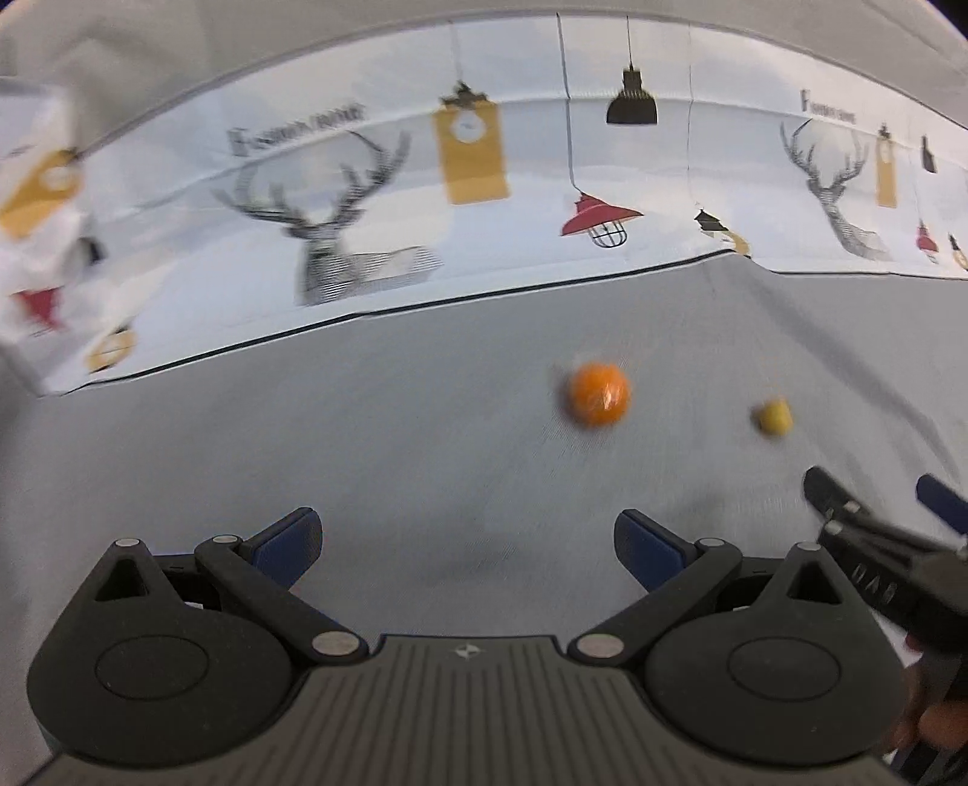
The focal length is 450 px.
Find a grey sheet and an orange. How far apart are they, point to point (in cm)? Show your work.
Grey sheet: at (465, 506), depth: about 25.0 cm
Orange: at (599, 391), depth: about 25.5 cm
Difference across the image: about 10.2 cm
Depth difference = 25.5 - 25.0 = 0.5 cm
Distance = sqrt(difference across the image^2 + depth difference^2) = sqrt(10.2^2 + 0.5^2) = 10.2 cm
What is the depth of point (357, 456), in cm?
27.0
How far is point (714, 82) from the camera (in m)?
0.324
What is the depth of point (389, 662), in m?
0.056
